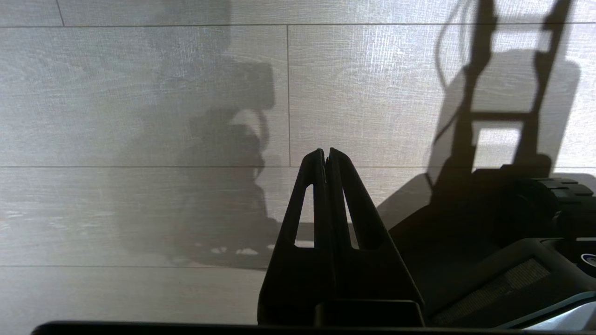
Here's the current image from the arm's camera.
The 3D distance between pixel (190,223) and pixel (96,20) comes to 12.5 inches.
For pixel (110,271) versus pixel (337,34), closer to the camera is pixel (337,34).
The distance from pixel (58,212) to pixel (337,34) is 21.1 inches.
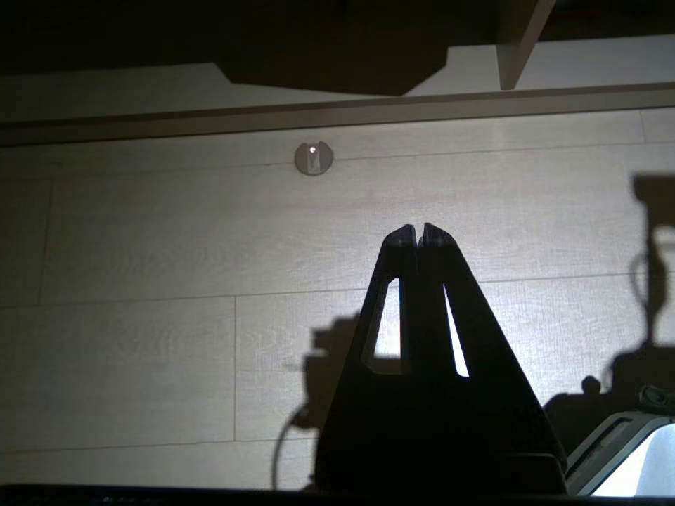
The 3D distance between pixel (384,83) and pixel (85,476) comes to 27.2 inches.
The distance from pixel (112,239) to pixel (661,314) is 31.8 inches.
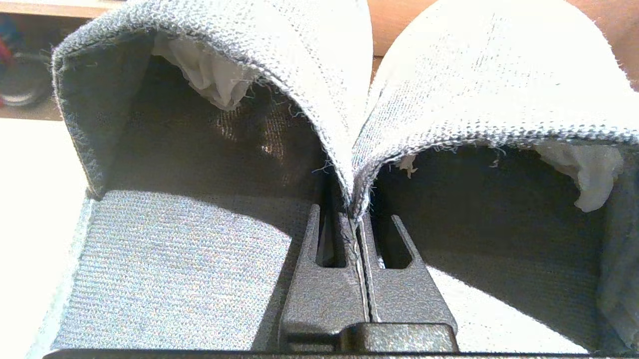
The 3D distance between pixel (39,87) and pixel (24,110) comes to 2.9 inches.
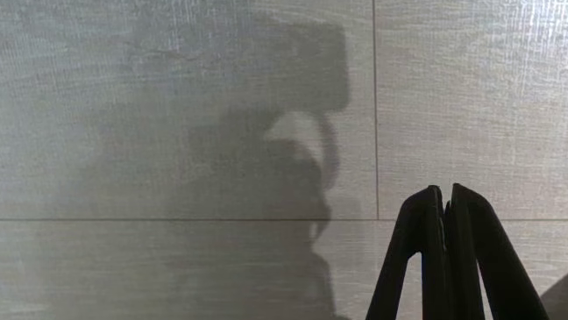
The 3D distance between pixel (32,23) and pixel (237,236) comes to 8.4 inches.
